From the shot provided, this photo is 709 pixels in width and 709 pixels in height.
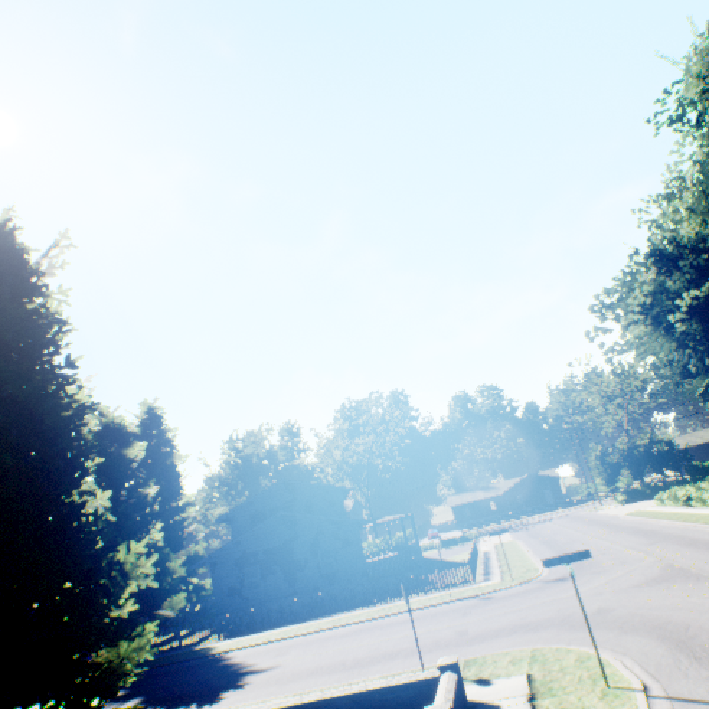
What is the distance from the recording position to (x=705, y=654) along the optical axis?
27.7 ft

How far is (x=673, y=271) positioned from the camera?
902 inches

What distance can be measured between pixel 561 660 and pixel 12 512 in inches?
537

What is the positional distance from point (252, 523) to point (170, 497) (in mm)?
19526

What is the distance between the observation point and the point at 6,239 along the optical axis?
1387 centimetres

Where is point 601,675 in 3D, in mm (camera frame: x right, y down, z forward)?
(5086, 6605, 8594)

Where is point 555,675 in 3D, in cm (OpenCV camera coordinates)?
(439, 701, 919)

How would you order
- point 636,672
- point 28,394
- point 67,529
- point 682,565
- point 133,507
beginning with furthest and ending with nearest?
point 133,507 > point 682,565 > point 28,394 > point 67,529 > point 636,672

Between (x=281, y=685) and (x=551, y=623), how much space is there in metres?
8.76

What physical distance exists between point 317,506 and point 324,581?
11.5m

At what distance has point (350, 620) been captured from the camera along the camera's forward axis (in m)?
21.4

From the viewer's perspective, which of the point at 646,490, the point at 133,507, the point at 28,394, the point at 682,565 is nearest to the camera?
the point at 28,394

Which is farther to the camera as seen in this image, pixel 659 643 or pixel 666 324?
pixel 666 324

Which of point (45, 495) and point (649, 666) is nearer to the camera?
point (649, 666)

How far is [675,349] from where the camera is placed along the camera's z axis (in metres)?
26.9

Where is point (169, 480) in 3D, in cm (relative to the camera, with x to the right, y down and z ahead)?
(-2184, 1540, 5579)

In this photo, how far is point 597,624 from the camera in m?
11.9

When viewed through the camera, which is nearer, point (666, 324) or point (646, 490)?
point (666, 324)

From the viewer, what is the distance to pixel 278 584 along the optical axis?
99.6ft

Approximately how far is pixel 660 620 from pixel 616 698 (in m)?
4.73

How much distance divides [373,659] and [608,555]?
13.9 m

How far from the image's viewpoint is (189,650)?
24.8 meters
